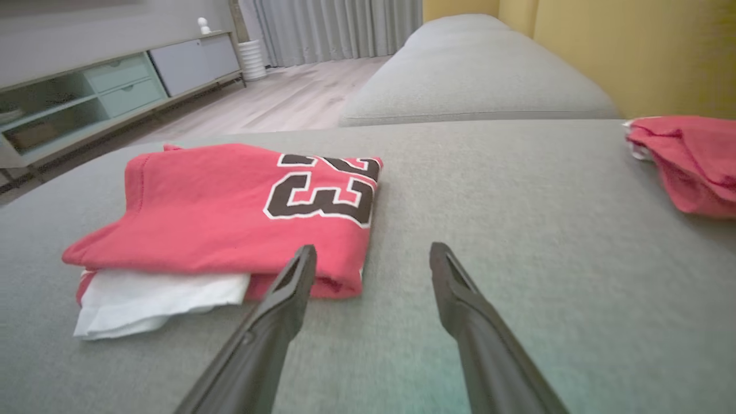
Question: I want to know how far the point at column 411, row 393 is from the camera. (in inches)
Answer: 5.1 in.

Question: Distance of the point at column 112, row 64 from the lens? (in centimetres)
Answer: 161.6 cm.

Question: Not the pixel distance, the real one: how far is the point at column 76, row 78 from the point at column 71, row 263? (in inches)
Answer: 82.2 in.

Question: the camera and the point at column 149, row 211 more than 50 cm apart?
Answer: No.

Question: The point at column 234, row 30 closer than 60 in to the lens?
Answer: No.

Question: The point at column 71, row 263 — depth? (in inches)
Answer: 7.4 in.

